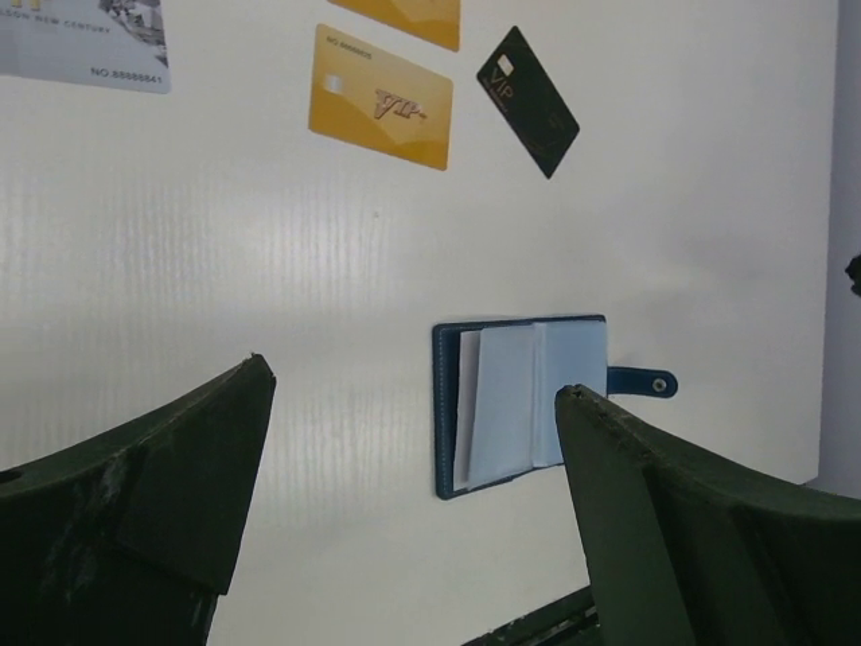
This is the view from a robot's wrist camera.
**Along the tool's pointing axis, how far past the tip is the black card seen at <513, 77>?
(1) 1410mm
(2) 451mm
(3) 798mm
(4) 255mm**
4

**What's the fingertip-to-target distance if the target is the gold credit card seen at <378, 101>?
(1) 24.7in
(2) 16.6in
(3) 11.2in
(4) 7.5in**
4

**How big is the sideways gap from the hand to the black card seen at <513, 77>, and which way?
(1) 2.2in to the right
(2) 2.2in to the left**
1

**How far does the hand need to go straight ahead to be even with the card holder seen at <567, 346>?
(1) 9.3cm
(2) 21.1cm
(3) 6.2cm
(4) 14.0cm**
4

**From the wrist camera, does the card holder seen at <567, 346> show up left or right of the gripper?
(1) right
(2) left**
1

